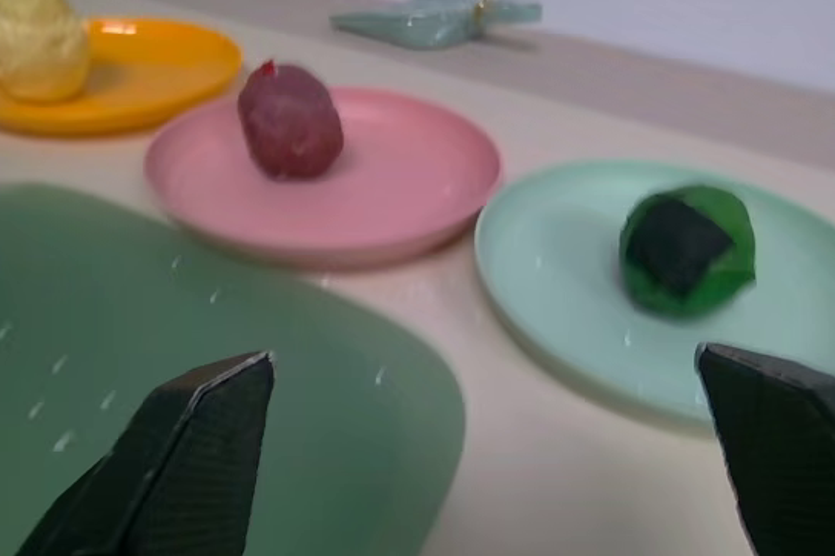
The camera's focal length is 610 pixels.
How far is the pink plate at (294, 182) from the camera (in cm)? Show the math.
Actual size: about 18.3 cm
Edges: (158, 195), (499, 163)
Size in pixels = sqrt((499 - 158)^2 + (195 - 163)^2) = 342 px
Depth = focal length * actual size / size in pixels = 610 * 18.3 / 342 = 32.6 cm
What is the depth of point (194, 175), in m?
0.337
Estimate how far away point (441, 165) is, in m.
0.357
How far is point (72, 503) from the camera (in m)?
0.060
